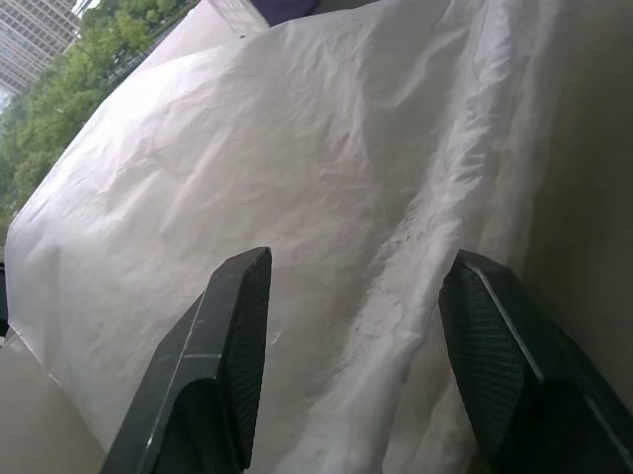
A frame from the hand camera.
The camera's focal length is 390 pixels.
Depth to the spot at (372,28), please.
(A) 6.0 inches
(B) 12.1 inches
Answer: (A) 6.0 inches
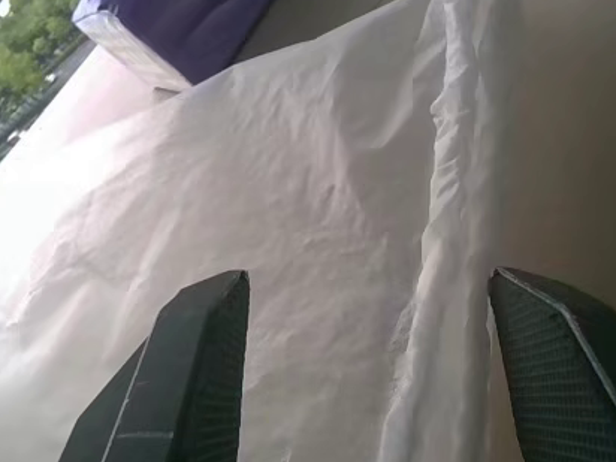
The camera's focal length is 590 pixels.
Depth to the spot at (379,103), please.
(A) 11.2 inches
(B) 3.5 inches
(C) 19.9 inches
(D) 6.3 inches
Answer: (D) 6.3 inches
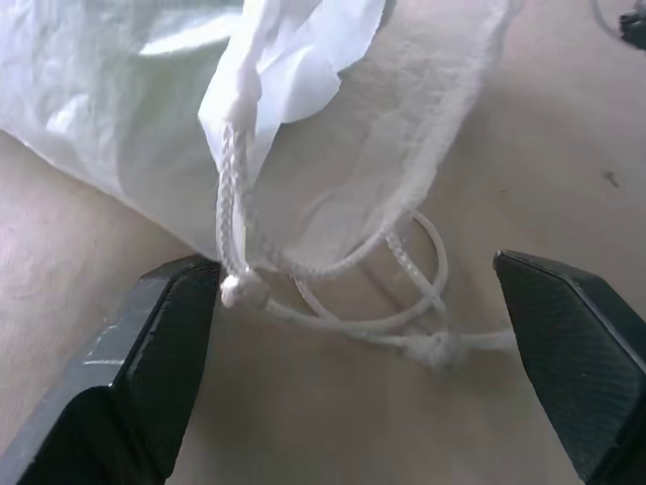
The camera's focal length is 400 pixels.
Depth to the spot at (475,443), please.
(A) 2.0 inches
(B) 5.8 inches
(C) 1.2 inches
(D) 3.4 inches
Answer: (D) 3.4 inches
